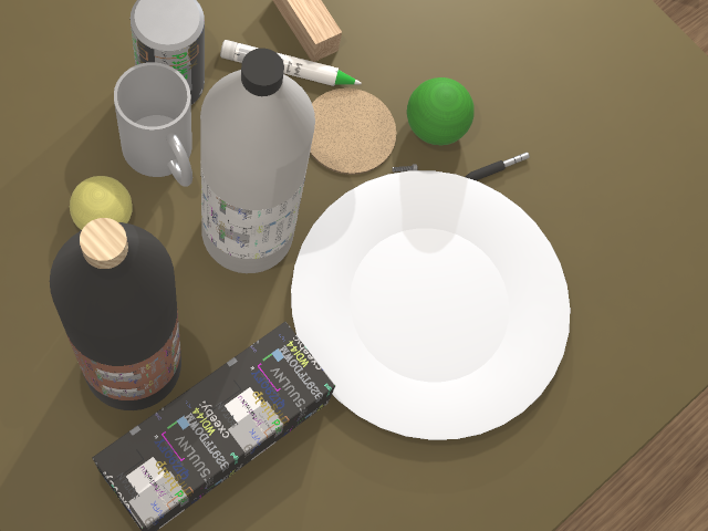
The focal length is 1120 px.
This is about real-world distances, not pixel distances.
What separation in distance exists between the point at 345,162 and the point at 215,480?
1.127 ft

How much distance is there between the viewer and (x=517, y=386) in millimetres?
1045

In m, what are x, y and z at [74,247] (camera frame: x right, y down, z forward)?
(-0.192, -0.013, 0.774)

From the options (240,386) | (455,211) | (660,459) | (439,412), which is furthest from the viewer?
(660,459)

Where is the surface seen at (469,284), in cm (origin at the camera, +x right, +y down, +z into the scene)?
(11.2, 1.9, 108.4)

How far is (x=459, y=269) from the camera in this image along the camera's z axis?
1.088m

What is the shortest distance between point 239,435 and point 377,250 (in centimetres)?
24.3

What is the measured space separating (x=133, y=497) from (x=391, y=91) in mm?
488

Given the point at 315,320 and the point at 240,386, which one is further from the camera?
the point at 315,320

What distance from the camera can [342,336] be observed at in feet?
3.429

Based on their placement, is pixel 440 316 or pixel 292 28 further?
pixel 292 28

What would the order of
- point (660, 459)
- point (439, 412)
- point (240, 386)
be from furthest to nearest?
point (660, 459) → point (439, 412) → point (240, 386)

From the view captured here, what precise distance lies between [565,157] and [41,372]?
1.826ft

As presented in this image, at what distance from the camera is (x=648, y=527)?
5.639 feet

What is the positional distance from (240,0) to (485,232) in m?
0.352

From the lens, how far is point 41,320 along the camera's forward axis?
3.361ft

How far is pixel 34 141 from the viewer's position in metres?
1.084

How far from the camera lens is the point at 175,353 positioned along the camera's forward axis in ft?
3.076

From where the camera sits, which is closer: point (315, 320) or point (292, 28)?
point (315, 320)

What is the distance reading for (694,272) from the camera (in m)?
1.122

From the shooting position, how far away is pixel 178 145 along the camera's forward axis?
1.004 meters

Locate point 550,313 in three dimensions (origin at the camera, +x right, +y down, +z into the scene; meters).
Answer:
(0.188, 0.046, 1.074)

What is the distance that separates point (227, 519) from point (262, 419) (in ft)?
0.343
